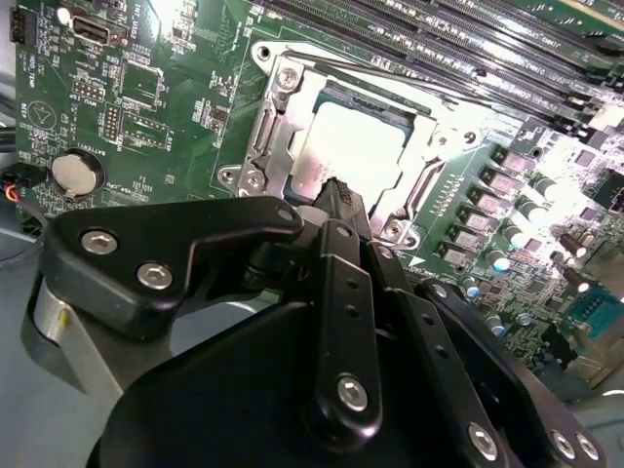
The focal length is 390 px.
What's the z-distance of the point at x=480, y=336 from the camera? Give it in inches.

about 4.2 inches

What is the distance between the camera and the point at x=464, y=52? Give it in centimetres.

about 15.2 centimetres

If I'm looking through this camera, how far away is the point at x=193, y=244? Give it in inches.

about 3.4 inches

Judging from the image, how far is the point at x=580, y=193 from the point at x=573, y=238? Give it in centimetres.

about 2.3 centimetres

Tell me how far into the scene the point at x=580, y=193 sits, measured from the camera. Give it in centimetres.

about 18.1 centimetres

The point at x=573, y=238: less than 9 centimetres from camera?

no

